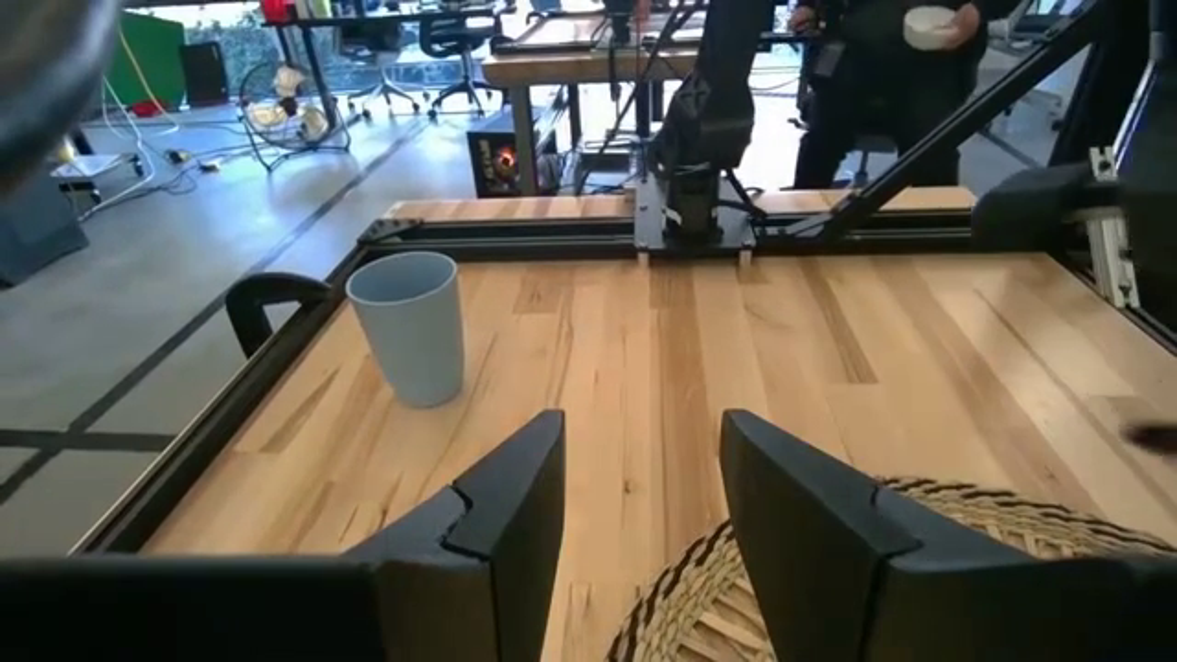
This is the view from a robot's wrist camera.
Q: How big is the cup along its longest side?
a: 34 millimetres
b: 51 millimetres
c: 79 millimetres
d: 120 millimetres
A: d
Q: From the camera, how far is the cup?
a: 421 millimetres
b: 798 millimetres
A: a
Q: What's the actual width across the cup?
a: 70 millimetres
b: 27 millimetres
c: 44 millimetres
A: a
